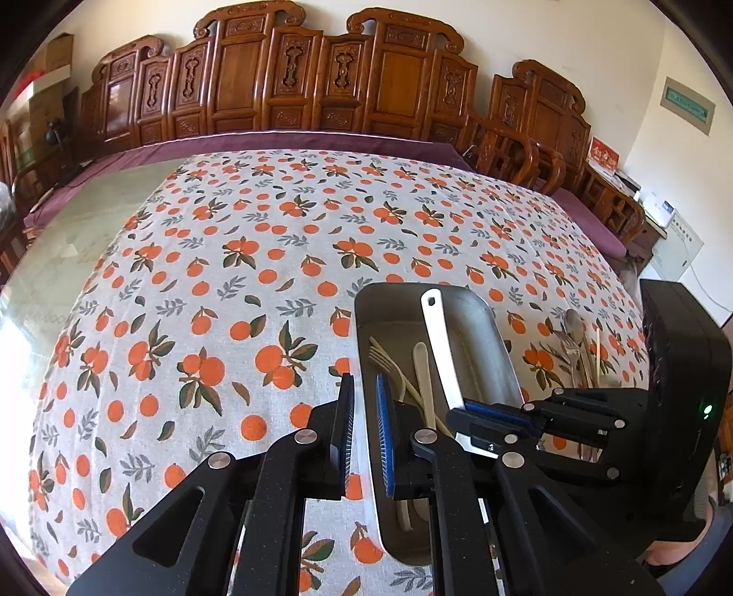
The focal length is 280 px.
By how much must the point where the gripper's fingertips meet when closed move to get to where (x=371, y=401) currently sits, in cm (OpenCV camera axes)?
(0.4, 3.7, 8.8)

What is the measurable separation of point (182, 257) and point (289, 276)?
14.7 centimetres

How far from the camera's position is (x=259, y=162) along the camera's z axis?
18.90 inches

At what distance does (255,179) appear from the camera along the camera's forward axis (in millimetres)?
431

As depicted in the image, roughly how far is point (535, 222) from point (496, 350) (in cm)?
44.7

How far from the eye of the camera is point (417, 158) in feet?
2.95

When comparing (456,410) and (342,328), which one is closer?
(456,410)

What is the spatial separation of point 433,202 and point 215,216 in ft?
1.17

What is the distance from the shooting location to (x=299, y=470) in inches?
2.54

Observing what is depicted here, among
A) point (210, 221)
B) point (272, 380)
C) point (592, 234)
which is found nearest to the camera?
point (272, 380)

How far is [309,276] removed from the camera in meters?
0.30

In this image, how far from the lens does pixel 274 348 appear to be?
0.780 feet

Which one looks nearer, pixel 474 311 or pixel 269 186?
pixel 474 311

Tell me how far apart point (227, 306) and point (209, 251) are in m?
0.10

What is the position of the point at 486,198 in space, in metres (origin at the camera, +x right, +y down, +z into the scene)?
(0.254, -0.239, 0.523)

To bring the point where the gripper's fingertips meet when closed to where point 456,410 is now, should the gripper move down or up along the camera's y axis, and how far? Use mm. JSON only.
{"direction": "down", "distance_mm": 27}

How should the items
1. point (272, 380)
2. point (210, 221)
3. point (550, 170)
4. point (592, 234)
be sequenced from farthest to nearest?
point (592, 234), point (550, 170), point (210, 221), point (272, 380)

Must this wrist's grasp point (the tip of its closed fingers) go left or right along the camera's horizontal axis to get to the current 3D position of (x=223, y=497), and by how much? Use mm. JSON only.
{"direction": "left", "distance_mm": 35}

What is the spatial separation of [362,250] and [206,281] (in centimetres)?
18.8

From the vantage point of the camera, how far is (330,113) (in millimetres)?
977

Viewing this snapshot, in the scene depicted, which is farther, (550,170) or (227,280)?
(550,170)

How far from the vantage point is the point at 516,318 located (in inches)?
12.16

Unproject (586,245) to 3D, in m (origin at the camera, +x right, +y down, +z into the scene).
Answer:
(0.535, -0.162, 0.515)

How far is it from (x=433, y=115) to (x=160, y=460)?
1.38 meters

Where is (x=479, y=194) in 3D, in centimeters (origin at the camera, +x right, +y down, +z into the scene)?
(24.3, -25.2, 53.2)

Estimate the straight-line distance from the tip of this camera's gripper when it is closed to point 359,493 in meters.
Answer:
0.10

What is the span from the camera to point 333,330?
0.26 metres
